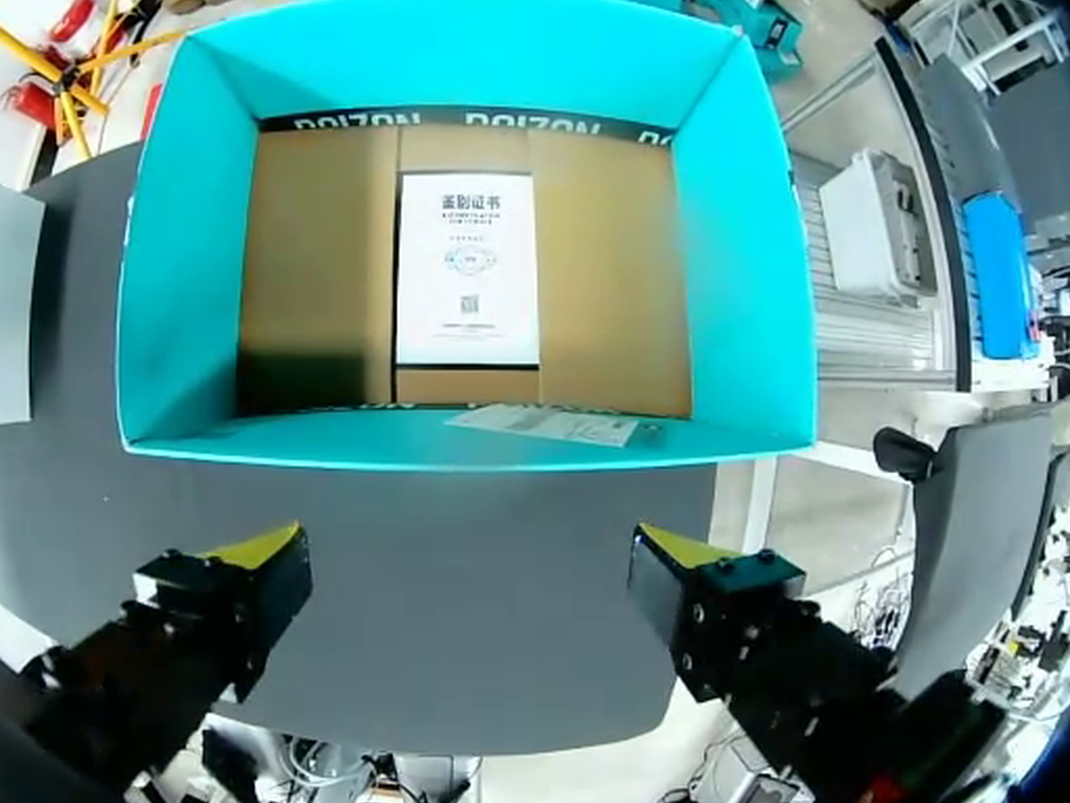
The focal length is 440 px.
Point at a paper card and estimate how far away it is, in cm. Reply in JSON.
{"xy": [467, 310], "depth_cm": 34.6}
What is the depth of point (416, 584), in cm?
35.2
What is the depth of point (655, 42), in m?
0.218
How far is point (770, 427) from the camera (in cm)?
24.1
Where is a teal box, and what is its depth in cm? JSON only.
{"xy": [258, 72], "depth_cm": 24.6}
